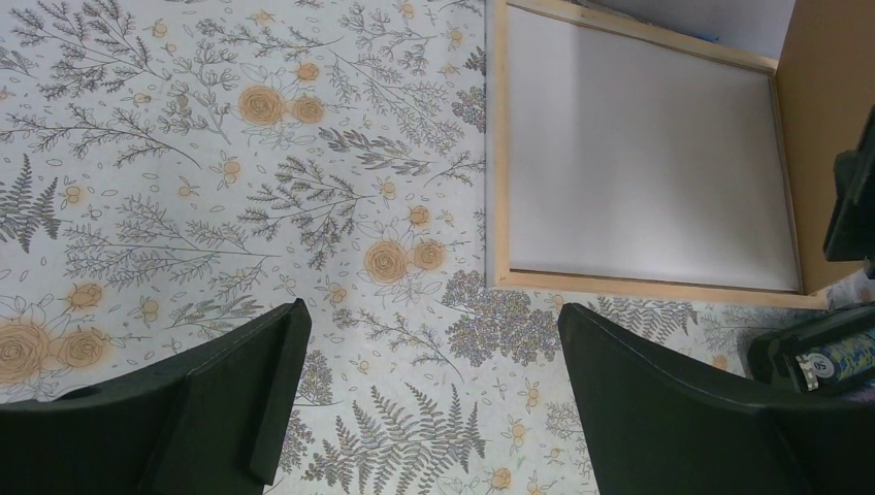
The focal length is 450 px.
To center the gripper on the light wood rail located at <495, 156>, go left or right? Right
How far in the gripper's pointing direction does the light wood rail located at <495, 156> lie beyond the fingertips? Approximately 28.8 centimetres
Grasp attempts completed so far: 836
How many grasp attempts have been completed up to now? 836 grasp attempts
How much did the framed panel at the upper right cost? The photo gives no way to tell what it cost.
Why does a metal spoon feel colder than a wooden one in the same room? Metal conducts heat away from your hand faster than wood does, so it feels colder even at the same temperature.
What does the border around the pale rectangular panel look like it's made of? Light-coloured wood
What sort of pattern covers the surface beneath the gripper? It has a botanical print of grey leafy sprigs and ferns with yellow-orange flowers on a whitish background.
